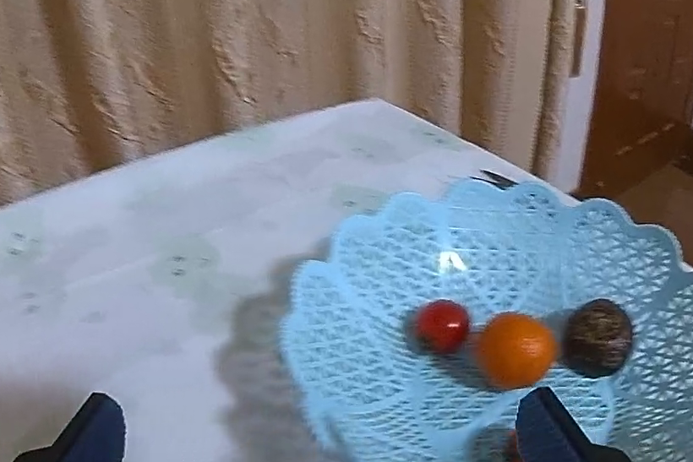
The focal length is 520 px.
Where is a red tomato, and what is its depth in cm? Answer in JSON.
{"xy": [440, 324], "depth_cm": 24.7}
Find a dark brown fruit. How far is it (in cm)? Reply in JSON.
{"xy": [600, 335], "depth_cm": 22.5}
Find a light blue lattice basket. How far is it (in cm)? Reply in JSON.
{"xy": [421, 426], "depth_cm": 22.2}
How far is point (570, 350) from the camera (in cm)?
23.3
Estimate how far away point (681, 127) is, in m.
1.822
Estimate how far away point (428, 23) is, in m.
0.751
